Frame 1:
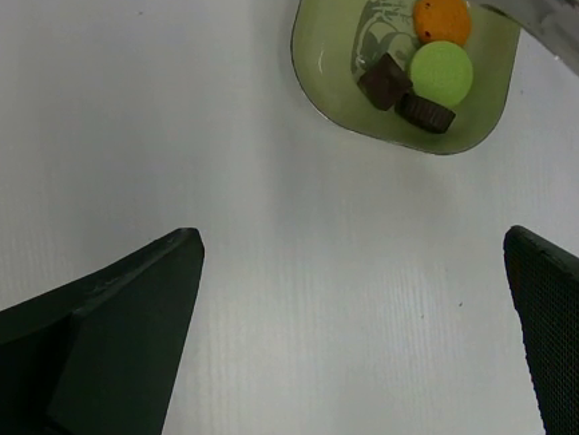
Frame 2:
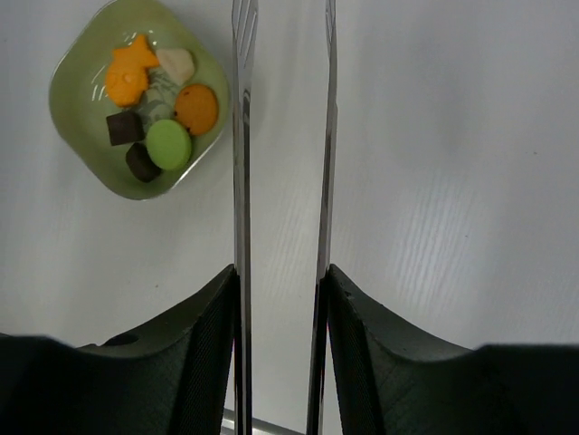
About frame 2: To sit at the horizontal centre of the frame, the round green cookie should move right.
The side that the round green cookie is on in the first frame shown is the right.
